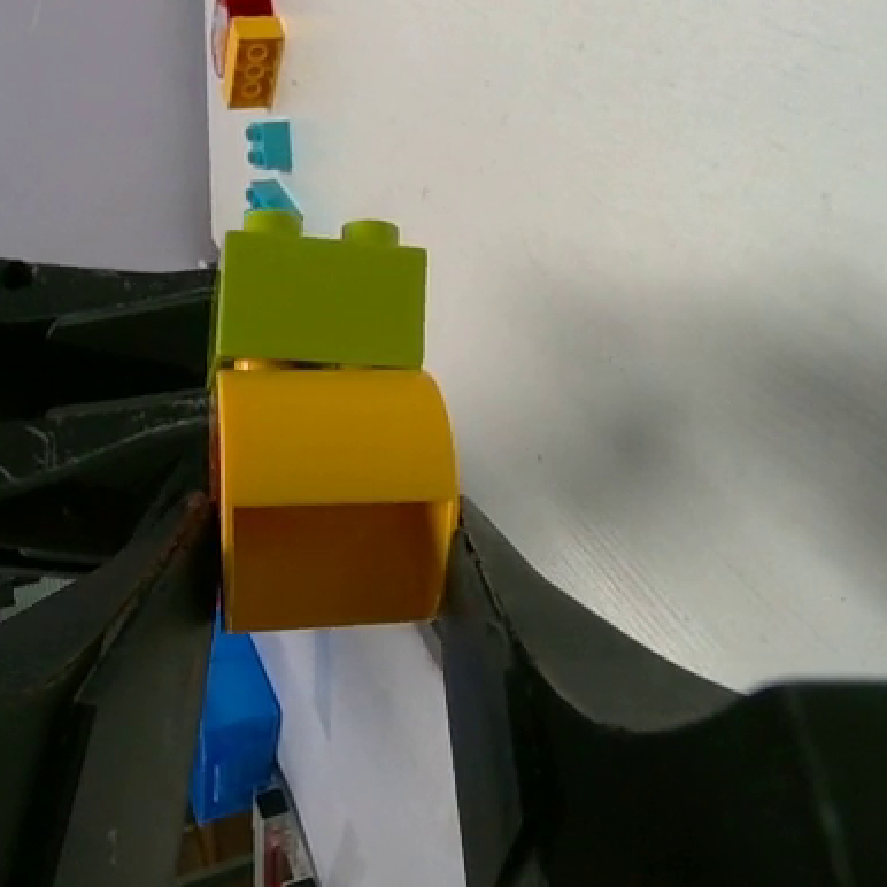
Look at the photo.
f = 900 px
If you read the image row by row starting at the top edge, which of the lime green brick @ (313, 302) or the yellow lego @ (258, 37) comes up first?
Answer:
the yellow lego
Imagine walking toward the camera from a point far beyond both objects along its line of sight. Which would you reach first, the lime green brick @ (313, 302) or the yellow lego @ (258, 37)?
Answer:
the yellow lego
